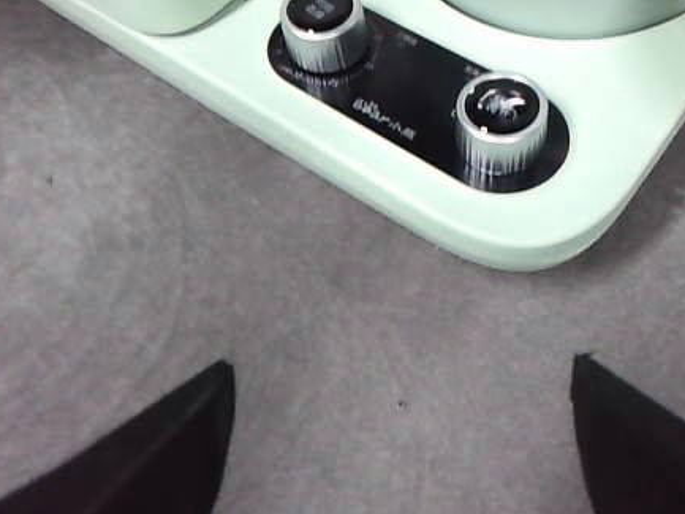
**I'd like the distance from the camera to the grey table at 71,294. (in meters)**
0.325

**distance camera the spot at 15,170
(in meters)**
0.363

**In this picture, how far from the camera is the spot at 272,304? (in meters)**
0.310

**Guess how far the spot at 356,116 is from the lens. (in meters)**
0.279

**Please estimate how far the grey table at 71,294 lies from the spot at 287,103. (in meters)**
0.129

